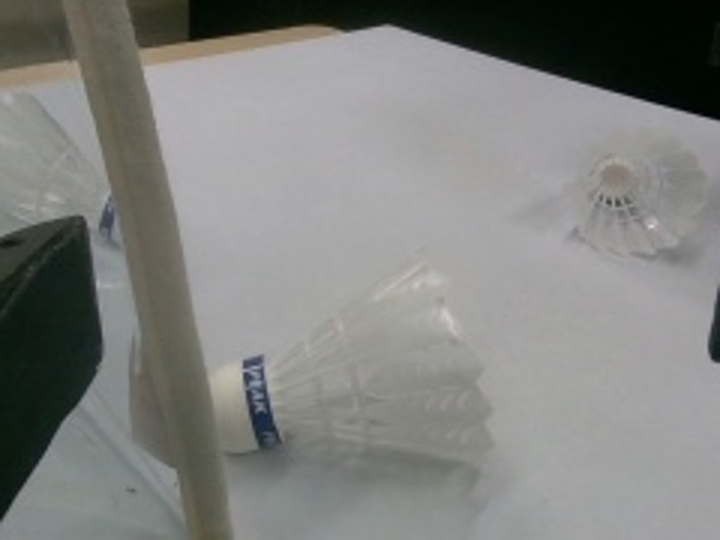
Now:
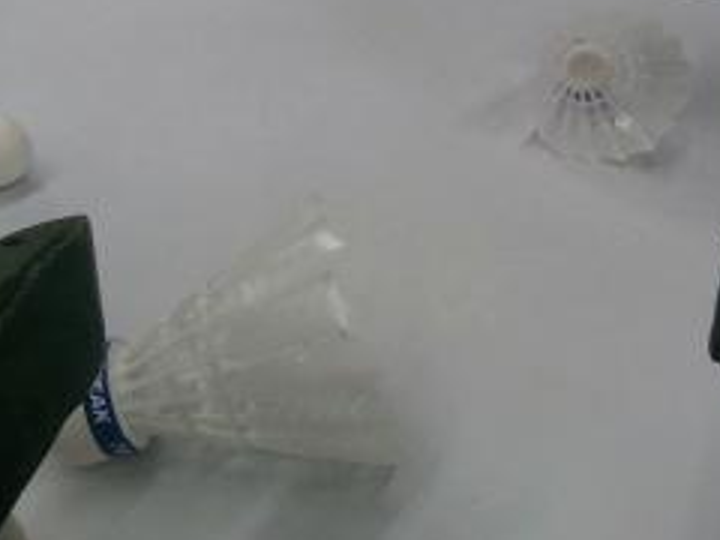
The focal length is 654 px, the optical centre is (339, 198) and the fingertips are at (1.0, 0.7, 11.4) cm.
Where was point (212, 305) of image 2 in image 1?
[348, 325]
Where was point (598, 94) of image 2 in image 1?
[627, 200]
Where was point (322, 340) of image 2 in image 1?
[438, 346]
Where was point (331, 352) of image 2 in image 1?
[444, 356]
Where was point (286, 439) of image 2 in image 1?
[403, 431]
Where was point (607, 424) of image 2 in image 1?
[650, 453]
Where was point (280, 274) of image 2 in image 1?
[401, 301]
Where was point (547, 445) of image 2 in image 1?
[602, 466]
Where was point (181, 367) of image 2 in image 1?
[323, 370]
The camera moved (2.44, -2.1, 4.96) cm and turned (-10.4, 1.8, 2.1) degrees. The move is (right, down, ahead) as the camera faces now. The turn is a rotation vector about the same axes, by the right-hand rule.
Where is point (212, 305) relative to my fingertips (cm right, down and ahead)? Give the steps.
In image 1: (348, 325)
Lens distortion: small
Corrected for the turn = (348, 325) rotated by (10.4, -1.8, -2.1) degrees = (330, 205)
Parallax in x = 330 - 212 = 118 px
Pixels from centre = 330 - 339 = -9 px
Depth = (focal length * move right - pixels from centre * move ahead) / parallax = (654 * 2.44 - (-9) * 4.96) / 118 = (1595.76 - (-44.64)) / 118 = 1640.4 / 118 = 13.9 cm
Right of the camera = (x - centre x) * depth / focal length = (212 - 339) * 13.9 / 654 = -2.7 cm
Down from the camera = (y - centre y) * depth / focal length = (305 - 198) * 13.9 / 654 = 2.3 cm
Offset = (right, down, depth) - fingertips = (-2.7, 2.3, 13.9) - (1.0, 0.7, 11.4) = (-3.7, 1.6, 2.5) cm
Is that point where the fingertips would close? no
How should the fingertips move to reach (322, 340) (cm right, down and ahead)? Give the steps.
In image 1: (438, 346)
Lens distortion: small
Corrected for the turn = (438, 346) rotated by (10.4, -1.8, -2.1) degrees = (418, 221)
Parallax in y = 221 - 340 = -119 px
Pixels from centre = 221 - 198 = 23 px
Depth = (focal length * move down - pixels from centre * move ahead) / parallax = (654 * (-2.1) - 23 * 4.96) / (-119) = (-1373.4 - 114.08) / (-119) = -1487.48 / (-119) = 12.5 cm
Right of the camera = (x - centre x) * depth / focal length = (322 - 339) * 12.5 / 654 = -0.3 cm
Down from the camera = (y - centre y) * depth / focal length = (340 - 198) * 12.5 / 654 = 2.7 cm
Offset = (right, down, depth) - fingertips = (-0.3, 2.7, 12.5) - (1.0, 0.7, 11.4) = (-1.3, 2.0, 1.1) cm
Is that point where the fingertips would close? no
